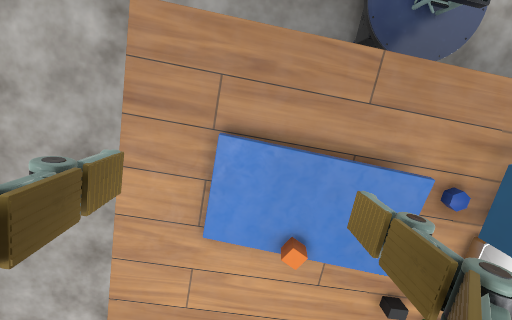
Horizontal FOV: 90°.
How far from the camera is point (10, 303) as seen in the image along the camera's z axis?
1.540 meters

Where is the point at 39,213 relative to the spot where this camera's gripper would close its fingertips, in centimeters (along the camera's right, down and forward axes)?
(-8.4, 0.0, -8.4)

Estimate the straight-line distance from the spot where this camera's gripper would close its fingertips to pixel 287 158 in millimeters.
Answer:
351

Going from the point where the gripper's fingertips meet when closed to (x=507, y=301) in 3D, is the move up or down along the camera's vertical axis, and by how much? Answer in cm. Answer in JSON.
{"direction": "down", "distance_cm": 3.1}

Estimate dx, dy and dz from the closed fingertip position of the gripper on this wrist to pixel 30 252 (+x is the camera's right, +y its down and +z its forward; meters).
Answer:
(-0.087, 0.016, -0.086)

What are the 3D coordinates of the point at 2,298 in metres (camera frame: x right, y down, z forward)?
(-1.500, 0.820, 1.530)

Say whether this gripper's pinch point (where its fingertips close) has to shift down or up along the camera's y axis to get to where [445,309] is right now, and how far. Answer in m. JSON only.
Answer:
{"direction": "down", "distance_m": 0.046}

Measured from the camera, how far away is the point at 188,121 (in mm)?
570

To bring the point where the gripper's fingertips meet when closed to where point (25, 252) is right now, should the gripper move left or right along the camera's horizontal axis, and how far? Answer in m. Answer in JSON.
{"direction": "left", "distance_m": 0.087}

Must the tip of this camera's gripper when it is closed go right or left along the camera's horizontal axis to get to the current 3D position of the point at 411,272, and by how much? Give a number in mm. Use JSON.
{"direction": "right", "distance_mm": 91}

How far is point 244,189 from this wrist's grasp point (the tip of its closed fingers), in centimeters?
37.4

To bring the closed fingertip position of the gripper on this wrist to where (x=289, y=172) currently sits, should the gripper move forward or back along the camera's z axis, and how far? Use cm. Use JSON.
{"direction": "forward", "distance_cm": 35.2}

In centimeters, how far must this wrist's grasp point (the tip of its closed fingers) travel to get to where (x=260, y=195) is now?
37.8

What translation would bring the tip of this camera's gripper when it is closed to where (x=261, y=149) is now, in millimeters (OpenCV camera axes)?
(23, -46, 339)

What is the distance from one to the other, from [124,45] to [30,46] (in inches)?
17.16

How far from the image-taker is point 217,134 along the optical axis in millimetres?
580

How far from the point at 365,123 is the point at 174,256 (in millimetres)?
561

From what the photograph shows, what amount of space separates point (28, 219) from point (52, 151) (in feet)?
5.131

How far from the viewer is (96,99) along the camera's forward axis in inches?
50.80

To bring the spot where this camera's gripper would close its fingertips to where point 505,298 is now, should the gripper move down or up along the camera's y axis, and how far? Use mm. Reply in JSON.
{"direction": "down", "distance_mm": 30}
